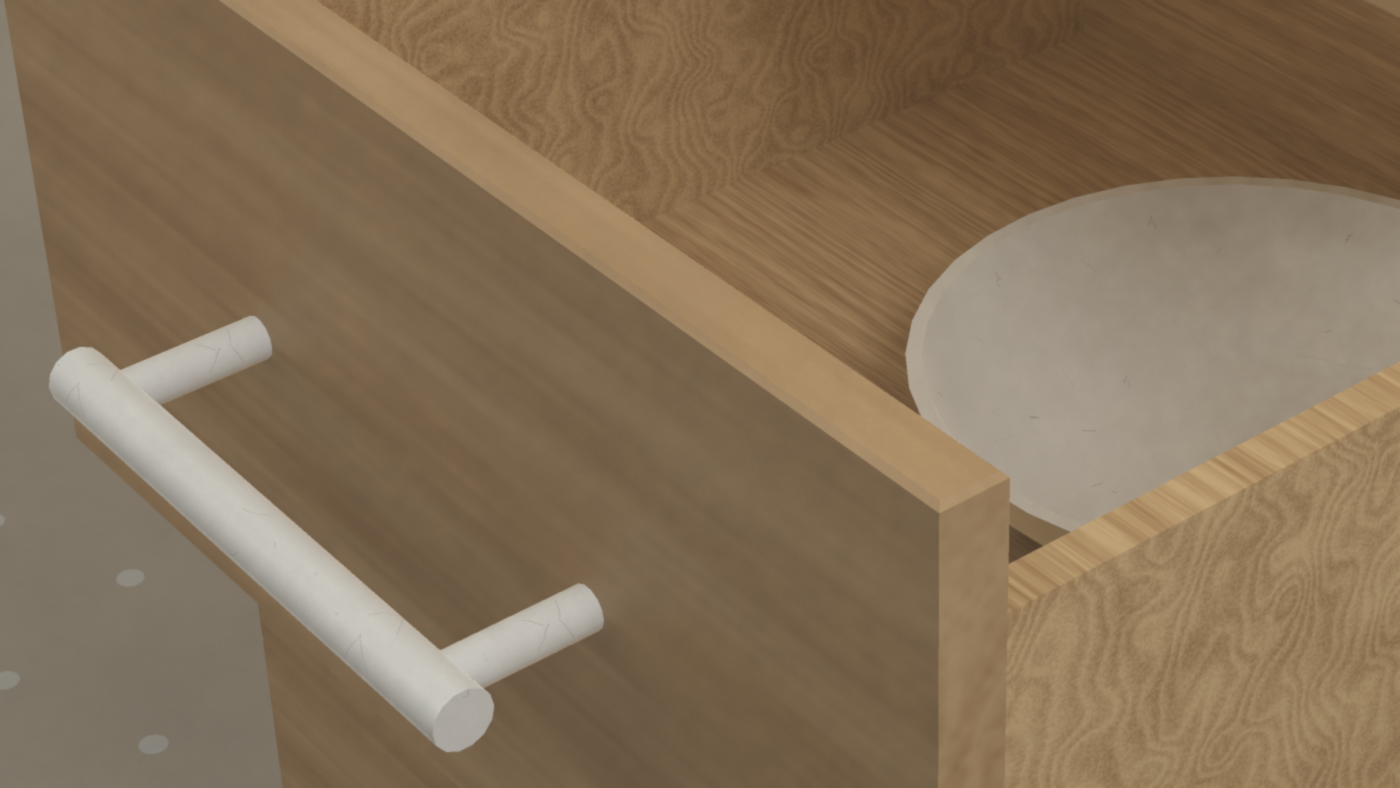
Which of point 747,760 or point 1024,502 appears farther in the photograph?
point 1024,502

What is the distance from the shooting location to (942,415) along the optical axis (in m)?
0.667

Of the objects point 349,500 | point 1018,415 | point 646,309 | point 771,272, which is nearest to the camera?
point 646,309

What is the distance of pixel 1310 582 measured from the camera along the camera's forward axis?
0.524 meters

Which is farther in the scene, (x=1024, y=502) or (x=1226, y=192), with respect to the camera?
(x=1226, y=192)

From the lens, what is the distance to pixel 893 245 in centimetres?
75.6

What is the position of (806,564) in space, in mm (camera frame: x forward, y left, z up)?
(493, -15, -23)

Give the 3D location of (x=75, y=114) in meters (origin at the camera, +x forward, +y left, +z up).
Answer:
(0.648, 0.112, 0.050)

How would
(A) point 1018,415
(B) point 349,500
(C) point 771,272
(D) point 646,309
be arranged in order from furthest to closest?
(C) point 771,272 > (A) point 1018,415 > (B) point 349,500 > (D) point 646,309

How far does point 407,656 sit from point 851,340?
0.692 ft

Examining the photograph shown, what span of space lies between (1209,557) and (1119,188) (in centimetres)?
22.0

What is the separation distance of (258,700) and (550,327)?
1.216 feet

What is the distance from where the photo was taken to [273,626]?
75.9 centimetres

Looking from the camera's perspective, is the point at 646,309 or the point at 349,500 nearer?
the point at 646,309

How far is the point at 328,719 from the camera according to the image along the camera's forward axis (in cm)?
75.4

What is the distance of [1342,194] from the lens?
0.711m

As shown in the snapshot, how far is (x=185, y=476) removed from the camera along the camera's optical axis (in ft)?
1.895

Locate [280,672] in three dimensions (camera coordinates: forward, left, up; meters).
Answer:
(0.766, 0.089, -0.059)

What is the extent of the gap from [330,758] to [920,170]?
0.587 ft

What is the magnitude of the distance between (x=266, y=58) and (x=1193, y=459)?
0.680ft

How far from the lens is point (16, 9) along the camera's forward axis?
65.2 cm

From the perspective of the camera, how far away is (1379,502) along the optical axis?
526mm

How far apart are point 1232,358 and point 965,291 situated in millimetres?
57
